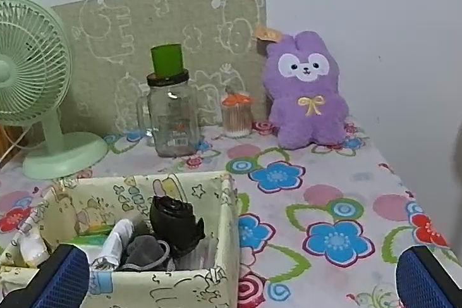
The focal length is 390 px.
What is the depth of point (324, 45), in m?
0.708
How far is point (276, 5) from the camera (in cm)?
71.2
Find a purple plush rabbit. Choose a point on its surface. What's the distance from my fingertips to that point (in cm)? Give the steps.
Where the fingertips would meet: at (245, 247), depth ~ 12.9 cm
Purple plush rabbit: at (308, 88), depth ~ 65.1 cm
Forward = object depth - fingertip depth = 65.1 - 12.9 = 52.2 cm
Right of the fingertips ~ 11.2 cm
Down from the fingertips ~ -12.3 cm
Distance = sqrt(forward**2 + right**2 + down**2) = sqrt(52.2**2 + 11.2**2 + (-12.3)**2) = 54.8 cm
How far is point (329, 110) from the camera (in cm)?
64.7
